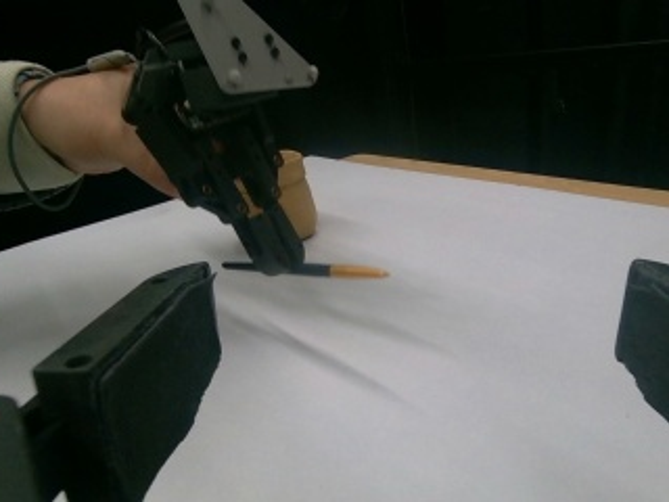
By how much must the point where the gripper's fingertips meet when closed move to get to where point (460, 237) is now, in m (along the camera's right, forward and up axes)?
(0.090, 0.274, 0.018)

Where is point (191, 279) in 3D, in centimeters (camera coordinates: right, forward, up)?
(-2.6, 8.6, -0.5)

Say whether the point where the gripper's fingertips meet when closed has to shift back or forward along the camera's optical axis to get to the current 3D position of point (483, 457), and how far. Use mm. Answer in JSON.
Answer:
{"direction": "forward", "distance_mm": 74}

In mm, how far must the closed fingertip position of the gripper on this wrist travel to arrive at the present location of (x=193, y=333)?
53

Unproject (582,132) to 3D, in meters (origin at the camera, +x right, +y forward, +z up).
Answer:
(0.953, 1.658, 0.455)

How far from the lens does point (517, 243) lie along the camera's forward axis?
0.356 metres

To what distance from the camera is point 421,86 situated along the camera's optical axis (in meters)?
1.490

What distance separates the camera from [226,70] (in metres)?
0.233

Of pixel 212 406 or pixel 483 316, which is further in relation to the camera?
pixel 483 316

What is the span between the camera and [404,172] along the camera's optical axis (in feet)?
1.930

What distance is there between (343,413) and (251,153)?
0.160 metres

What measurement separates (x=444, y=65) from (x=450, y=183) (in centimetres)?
93.5

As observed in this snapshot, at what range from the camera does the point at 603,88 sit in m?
1.654

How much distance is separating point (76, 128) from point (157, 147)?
2.62 inches

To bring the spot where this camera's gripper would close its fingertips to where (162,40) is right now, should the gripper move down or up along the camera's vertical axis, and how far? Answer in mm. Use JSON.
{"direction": "up", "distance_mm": 115}

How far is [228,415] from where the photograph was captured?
0.239m

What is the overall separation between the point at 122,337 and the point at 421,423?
0.173 m

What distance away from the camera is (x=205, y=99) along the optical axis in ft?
0.802

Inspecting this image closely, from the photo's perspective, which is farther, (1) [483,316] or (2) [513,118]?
(2) [513,118]

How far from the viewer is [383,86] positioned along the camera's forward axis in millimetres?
1357

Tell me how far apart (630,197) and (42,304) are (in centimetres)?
55.8

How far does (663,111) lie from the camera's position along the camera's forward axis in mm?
1578

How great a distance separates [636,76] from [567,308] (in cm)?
177.9

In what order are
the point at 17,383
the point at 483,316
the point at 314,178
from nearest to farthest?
the point at 483,316, the point at 17,383, the point at 314,178

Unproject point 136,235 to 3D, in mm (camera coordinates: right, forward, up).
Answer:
(-216, 524, 17)

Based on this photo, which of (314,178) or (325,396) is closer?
(325,396)

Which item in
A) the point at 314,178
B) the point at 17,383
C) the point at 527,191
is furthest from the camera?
the point at 314,178
